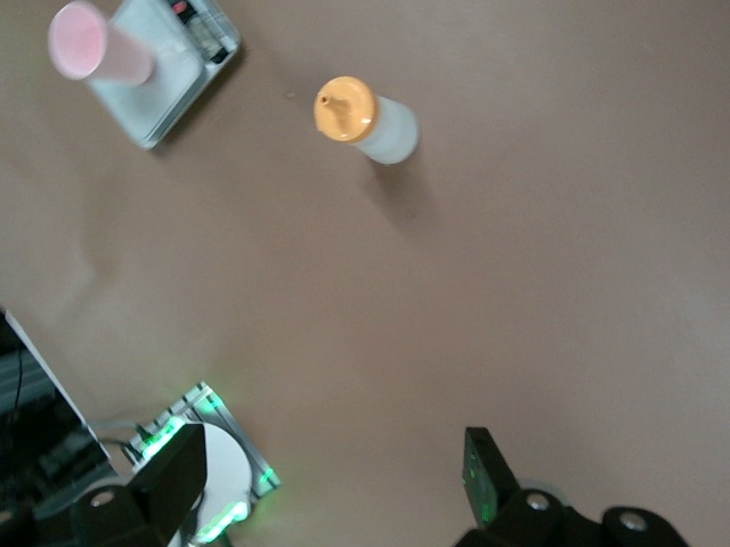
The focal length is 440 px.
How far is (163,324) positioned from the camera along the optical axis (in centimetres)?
67.2

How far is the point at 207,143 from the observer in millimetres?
597

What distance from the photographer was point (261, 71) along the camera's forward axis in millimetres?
556

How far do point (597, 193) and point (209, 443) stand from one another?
60.1cm

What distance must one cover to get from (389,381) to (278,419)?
0.184 metres

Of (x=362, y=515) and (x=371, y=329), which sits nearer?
(x=371, y=329)

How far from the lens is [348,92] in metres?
0.370

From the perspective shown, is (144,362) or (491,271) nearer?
(491,271)

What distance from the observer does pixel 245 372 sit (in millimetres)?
642

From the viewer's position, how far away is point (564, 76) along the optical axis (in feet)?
1.501

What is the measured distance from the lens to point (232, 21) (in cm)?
55.7

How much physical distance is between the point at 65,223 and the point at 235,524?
0.552m

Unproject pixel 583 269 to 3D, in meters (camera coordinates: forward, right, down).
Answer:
(0.483, 0.237, -0.006)

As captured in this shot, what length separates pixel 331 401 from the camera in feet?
1.989

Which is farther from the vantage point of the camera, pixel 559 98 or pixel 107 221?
pixel 107 221

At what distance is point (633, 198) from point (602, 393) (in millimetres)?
219

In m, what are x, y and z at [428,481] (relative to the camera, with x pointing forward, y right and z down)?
(0.583, 0.080, 0.274)
